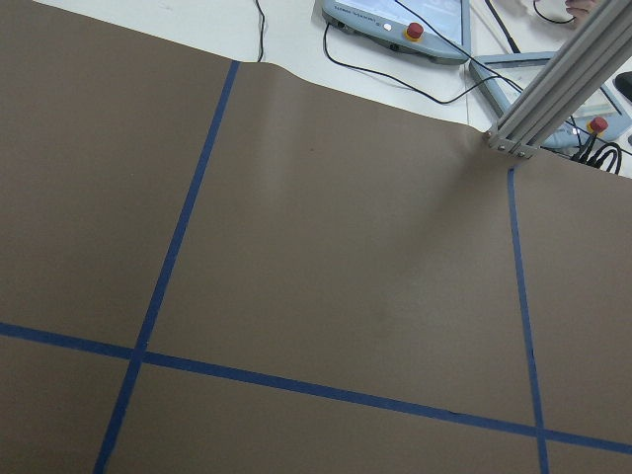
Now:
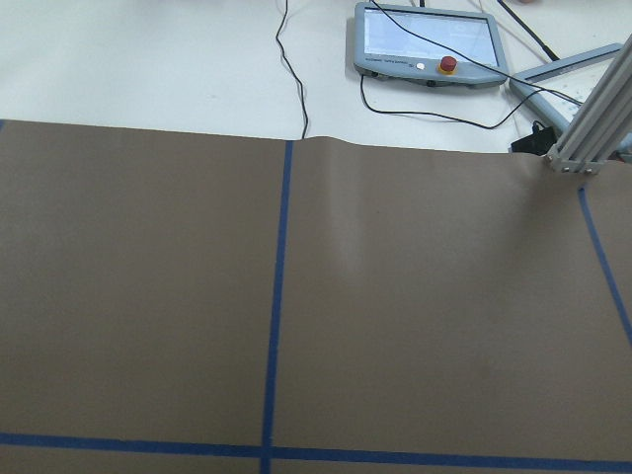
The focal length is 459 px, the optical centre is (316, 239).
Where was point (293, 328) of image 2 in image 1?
[196, 242]
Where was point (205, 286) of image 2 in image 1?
[111, 183]
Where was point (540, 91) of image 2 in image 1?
[496, 77]
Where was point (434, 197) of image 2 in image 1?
[370, 147]
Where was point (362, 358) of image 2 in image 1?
[262, 284]
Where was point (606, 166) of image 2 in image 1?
[539, 152]
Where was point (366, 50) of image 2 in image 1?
[336, 0]
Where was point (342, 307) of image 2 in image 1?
[252, 231]
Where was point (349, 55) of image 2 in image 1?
[318, 1]
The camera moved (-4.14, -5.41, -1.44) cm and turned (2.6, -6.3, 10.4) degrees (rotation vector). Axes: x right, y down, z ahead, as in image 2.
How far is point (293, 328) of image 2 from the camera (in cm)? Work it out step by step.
In image 1: (196, 242)
Lens distortion: small
Corrected for the turn = (196, 242) rotated by (-2.6, 6.3, -10.4) degrees = (252, 279)
Disparity in y = 279 - 328 = -49 px
Pixels from centre = 279 - 239 = 40 px
Depth = (focal length * move down - pixels from centre * move ahead) / disparity = (459 * (-5.41) - 40 * (-1.44)) / (-49) = (-2483.19 - (-57.6)) / (-49) = -2425.59 / (-49) = 49.5 cm
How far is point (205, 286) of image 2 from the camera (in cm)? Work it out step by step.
In image 1: (111, 183)
Lens distortion: small
Corrected for the turn = (111, 183) rotated by (-2.6, 6.3, -10.4) degrees = (165, 238)
Disparity in y = 238 - 286 = -48 px
Pixels from centre = 238 - 239 = -1 px
Depth = (focal length * move down - pixels from centre * move ahead) / disparity = (459 * (-5.41) - (-1) * (-1.44)) / (-48) = (-2483.19 - 1.44) / (-48) = -2484.63 / (-48) = 51.8 cm
